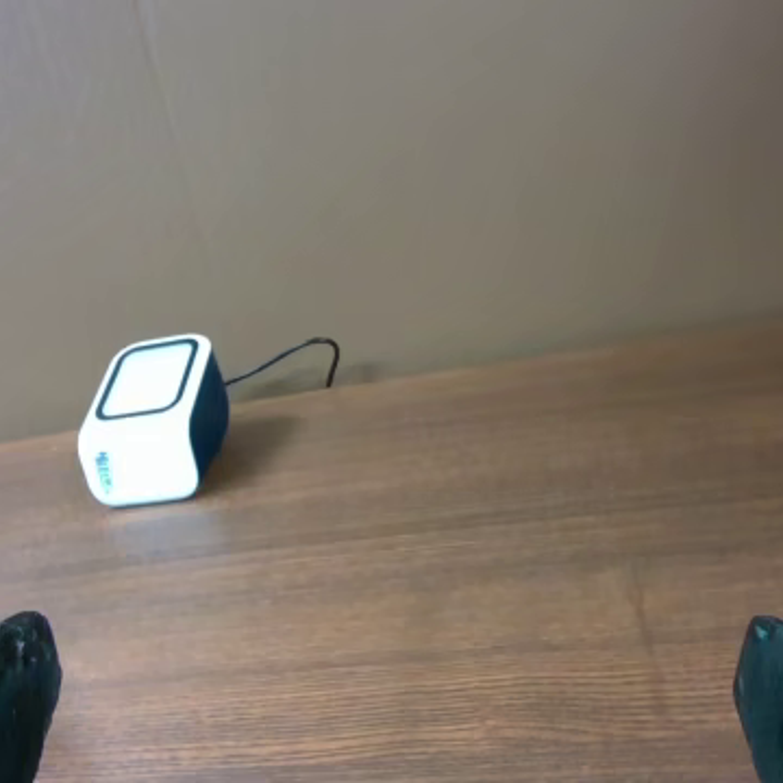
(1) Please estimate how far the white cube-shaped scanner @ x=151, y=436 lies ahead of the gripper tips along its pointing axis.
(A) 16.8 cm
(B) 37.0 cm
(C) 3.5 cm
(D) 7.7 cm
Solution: B
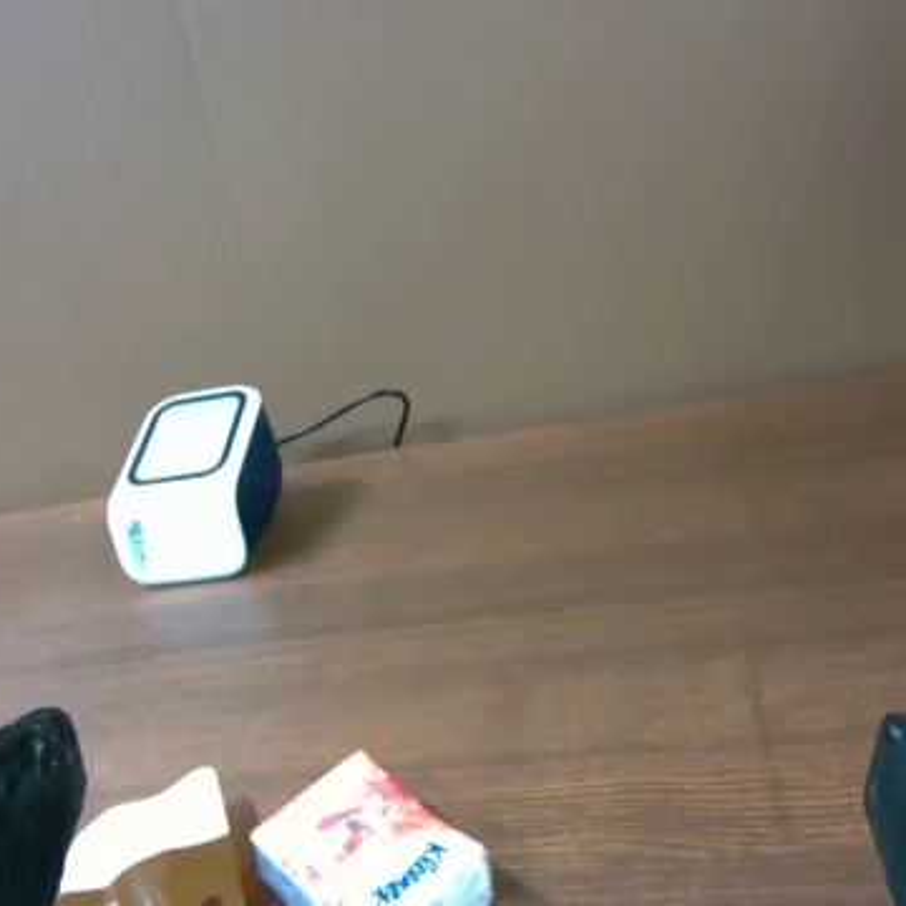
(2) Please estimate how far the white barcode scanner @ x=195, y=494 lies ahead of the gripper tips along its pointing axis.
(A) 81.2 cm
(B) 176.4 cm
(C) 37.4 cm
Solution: C
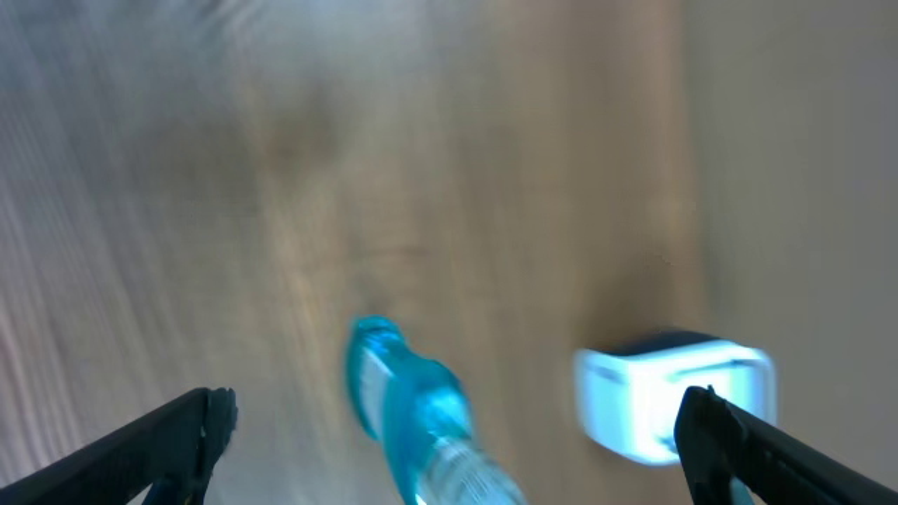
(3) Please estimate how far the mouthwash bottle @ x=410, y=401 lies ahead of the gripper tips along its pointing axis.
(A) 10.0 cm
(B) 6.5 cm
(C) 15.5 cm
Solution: A
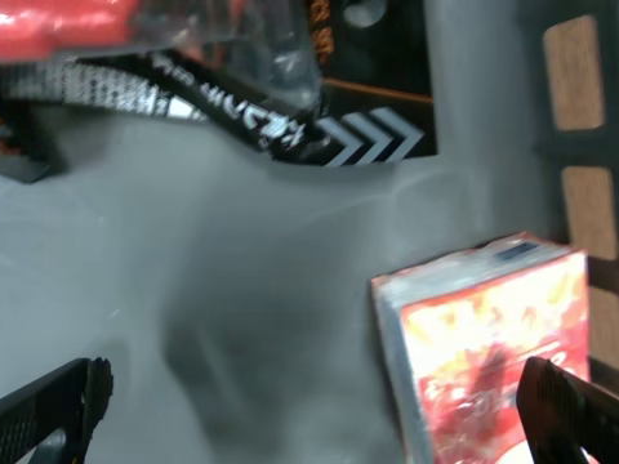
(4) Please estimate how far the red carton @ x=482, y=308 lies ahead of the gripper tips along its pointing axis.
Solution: 1.7 cm.
